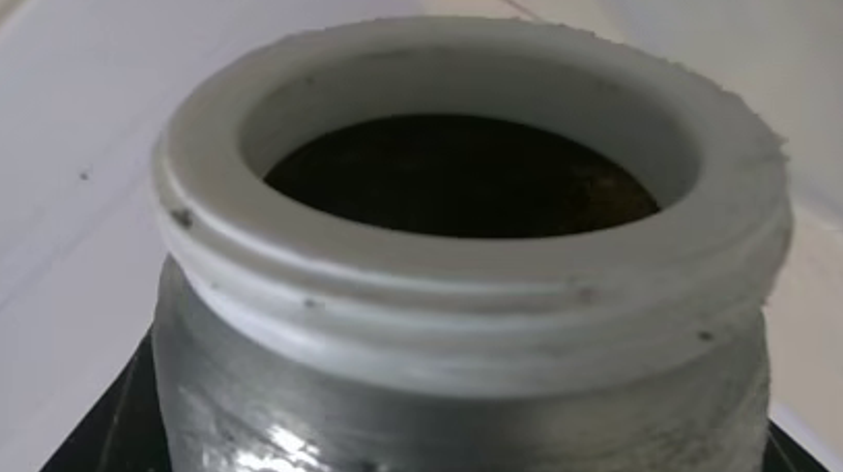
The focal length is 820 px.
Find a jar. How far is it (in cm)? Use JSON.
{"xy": [442, 396], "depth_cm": 5.2}
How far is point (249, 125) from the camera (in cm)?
6.0
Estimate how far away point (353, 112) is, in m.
0.066
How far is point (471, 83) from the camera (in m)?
0.065
